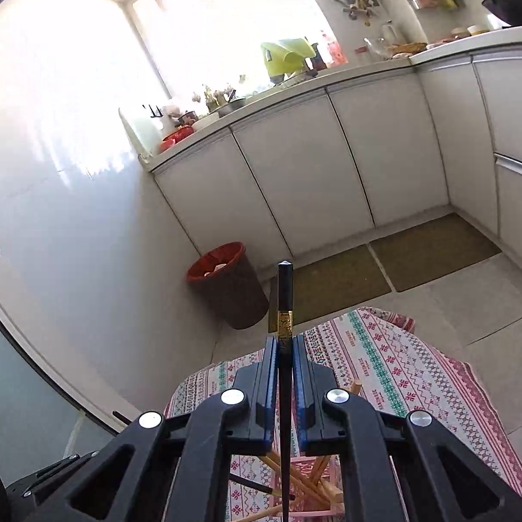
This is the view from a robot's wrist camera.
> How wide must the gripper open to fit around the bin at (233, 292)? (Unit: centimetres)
That'd be about 22.8 centimeters.
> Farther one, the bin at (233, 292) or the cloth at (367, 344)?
The bin is the farther one.
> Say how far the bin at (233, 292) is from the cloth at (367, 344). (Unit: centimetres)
About 64.1 centimeters, straight-line.
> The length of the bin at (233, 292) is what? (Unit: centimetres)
Probably 36.3 centimeters.
